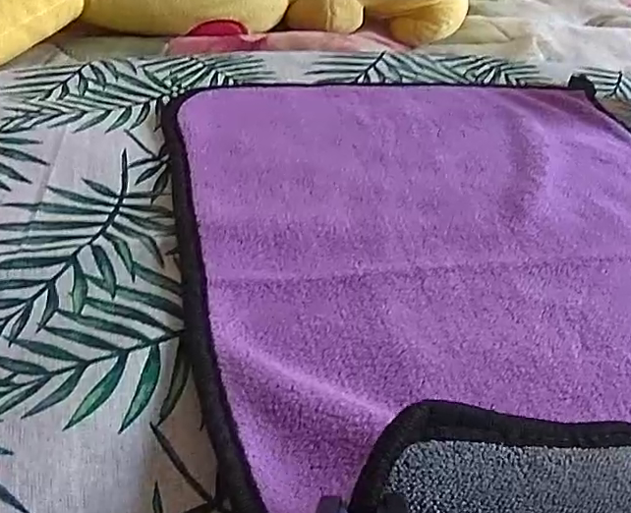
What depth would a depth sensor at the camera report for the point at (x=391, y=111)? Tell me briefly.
Close to 16.4 inches.
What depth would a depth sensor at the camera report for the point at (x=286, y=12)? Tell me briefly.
Close to 22.9 inches.
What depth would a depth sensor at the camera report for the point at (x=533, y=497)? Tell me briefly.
Close to 6.6 inches.
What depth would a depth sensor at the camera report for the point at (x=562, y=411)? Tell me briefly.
Close to 9.5 inches.
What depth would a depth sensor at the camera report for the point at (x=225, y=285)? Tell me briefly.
Close to 10.9 inches.
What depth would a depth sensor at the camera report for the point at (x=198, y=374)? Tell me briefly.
Close to 9.3 inches.
